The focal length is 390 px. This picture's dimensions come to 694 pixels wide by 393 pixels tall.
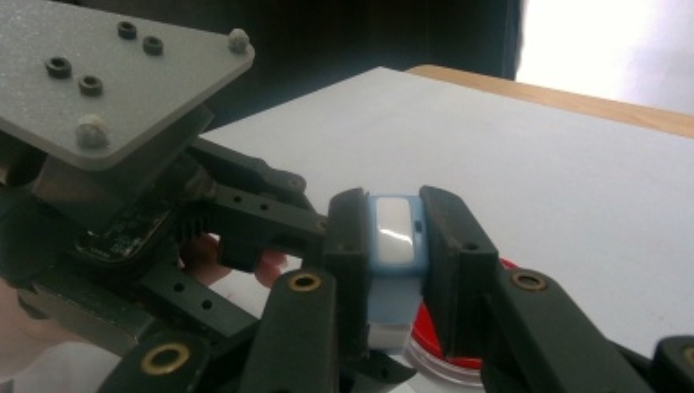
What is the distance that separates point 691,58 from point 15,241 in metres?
1.684

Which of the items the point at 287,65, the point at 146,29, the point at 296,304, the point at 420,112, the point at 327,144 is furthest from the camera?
the point at 287,65

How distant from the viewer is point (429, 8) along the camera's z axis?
4.284ft

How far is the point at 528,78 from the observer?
158.2 cm

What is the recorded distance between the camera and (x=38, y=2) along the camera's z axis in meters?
0.101

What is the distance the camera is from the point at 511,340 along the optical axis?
61 millimetres

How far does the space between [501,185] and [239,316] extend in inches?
10.00

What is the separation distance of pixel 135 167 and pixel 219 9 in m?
1.061

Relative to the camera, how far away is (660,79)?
4.226 feet

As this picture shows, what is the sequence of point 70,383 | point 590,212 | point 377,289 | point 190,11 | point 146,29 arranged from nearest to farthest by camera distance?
point 377,289 < point 146,29 < point 70,383 < point 590,212 < point 190,11

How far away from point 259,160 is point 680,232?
0.861 feet

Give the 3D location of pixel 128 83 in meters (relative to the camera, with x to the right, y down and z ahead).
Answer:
(-0.052, -0.027, 0.095)

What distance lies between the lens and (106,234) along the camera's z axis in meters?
0.116

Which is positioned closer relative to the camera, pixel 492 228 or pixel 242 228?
pixel 242 228

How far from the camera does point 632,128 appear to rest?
351 millimetres

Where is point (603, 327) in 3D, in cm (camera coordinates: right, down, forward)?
(13.2, 6.8, 19.5)

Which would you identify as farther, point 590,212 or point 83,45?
point 590,212

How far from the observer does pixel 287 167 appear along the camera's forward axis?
0.386m

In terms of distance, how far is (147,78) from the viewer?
0.098 m

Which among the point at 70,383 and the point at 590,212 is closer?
the point at 70,383

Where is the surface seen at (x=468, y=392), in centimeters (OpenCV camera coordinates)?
(5.7, 9.2, 18.0)

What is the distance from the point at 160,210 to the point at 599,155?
1.117 ft

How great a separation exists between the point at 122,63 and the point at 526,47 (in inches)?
67.41
